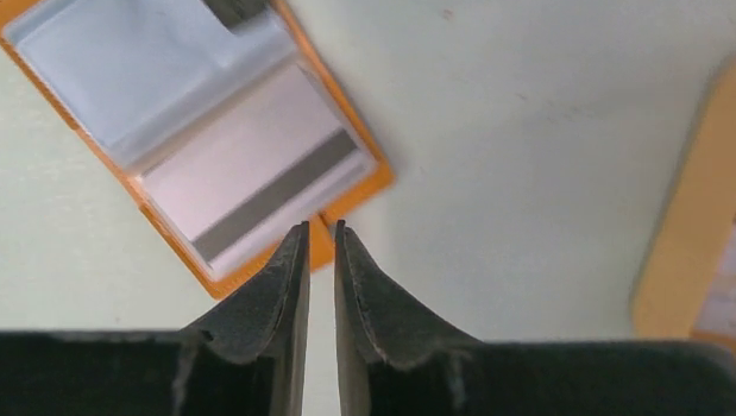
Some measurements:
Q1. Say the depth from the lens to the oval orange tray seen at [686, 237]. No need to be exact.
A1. 0.28 m or so.

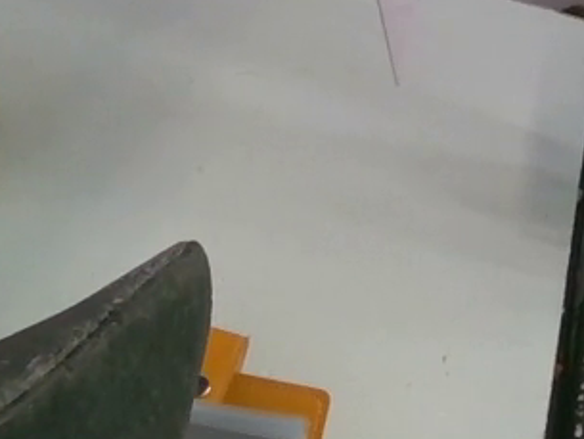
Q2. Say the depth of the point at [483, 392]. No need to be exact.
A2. 0.40 m or so.

